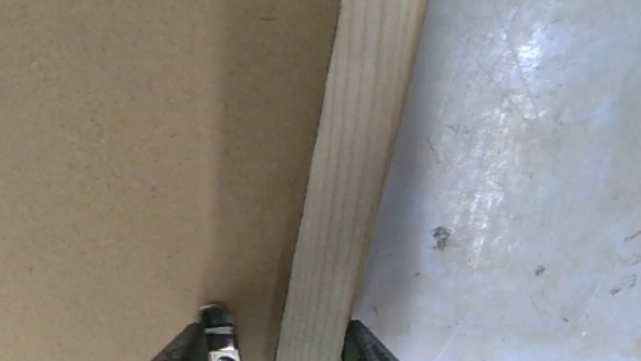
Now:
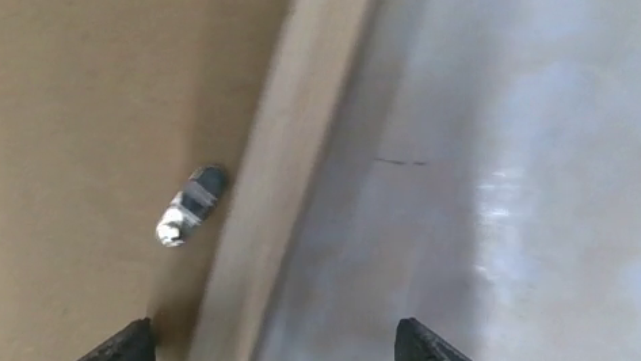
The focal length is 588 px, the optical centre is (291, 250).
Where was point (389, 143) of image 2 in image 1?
out of view
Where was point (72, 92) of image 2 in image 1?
out of view
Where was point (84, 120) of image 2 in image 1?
out of view
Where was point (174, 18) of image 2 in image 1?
out of view
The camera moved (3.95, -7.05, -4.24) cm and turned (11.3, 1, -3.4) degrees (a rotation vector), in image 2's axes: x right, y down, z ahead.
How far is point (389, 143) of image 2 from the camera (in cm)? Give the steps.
Same point in image 1: out of view, so can't triangulate
Depth ≈ 14.2 cm
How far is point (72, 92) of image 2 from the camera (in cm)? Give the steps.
Same point in image 1: out of view, so can't triangulate
Depth ≈ 14.8 cm
